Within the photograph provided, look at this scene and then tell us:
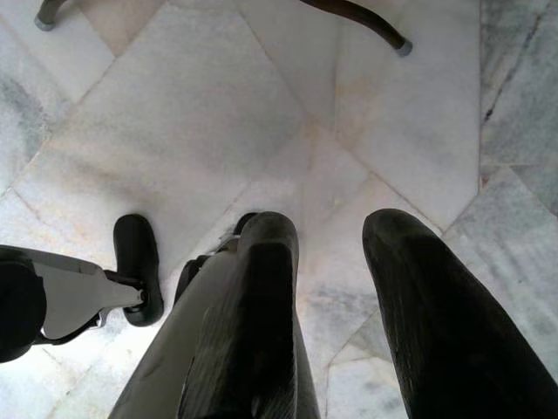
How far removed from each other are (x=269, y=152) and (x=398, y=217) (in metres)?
0.542

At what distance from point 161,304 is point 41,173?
31.5cm

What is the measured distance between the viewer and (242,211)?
2.051ft

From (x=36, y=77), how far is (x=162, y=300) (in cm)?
44.7

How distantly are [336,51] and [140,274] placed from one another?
503 mm

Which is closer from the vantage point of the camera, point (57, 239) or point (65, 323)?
point (65, 323)

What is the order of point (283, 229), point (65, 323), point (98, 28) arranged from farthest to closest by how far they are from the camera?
point (98, 28) → point (65, 323) → point (283, 229)

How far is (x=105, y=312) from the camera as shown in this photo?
0.454m

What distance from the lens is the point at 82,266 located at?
408 millimetres

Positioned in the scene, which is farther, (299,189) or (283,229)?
(299,189)

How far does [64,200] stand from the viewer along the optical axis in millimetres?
625

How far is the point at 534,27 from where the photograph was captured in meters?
0.605

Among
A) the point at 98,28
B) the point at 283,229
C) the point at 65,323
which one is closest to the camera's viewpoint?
the point at 283,229

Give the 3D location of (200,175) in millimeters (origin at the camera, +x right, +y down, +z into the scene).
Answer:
(-139, -53, 622)

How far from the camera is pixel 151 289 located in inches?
23.49

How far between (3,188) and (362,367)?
720mm

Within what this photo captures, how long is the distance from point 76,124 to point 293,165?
38.8cm

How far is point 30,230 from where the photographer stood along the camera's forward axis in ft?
2.056

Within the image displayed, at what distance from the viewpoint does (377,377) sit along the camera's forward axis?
2.114ft

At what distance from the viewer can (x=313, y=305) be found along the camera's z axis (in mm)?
637

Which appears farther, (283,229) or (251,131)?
(251,131)

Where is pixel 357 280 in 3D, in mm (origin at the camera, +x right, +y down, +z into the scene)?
(141, 134, 633)

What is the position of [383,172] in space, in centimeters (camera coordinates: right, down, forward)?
(18.3, -5.9, 62.3)
